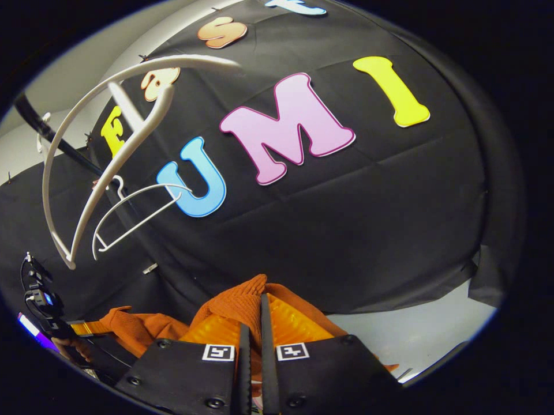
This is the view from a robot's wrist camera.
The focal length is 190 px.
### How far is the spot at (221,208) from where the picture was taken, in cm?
Depth: 65.6 cm.

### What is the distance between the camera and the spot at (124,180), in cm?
It's 72.1 cm away.

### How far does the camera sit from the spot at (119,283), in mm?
It's roughly 665 mm from the lens.

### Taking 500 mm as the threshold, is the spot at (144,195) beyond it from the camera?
yes

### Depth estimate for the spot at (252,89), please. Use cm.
Estimated at 46.0 cm.

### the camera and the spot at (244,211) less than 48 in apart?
yes

